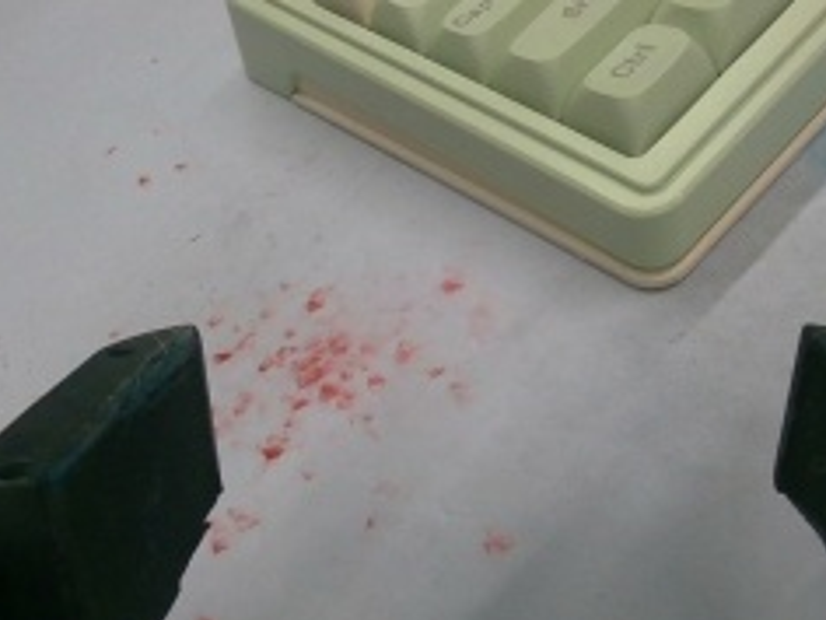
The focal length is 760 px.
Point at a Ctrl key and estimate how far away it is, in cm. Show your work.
Pixel: (652, 78)
Opposite edges: (593, 134), (687, 40)
Size in the image = sqrt((687 - 593)**2 + (134 - 40)**2) = 133 px
True size ~ 2.2 cm
Distance from the camera = focal length * true size / size in the image = 760 * 2.2 / 133 = 12.6 cm
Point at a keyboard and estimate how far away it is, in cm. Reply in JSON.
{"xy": [614, 117], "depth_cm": 13.1}
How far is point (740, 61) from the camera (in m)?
0.134
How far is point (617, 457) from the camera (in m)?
0.131
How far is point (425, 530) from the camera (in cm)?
13.6
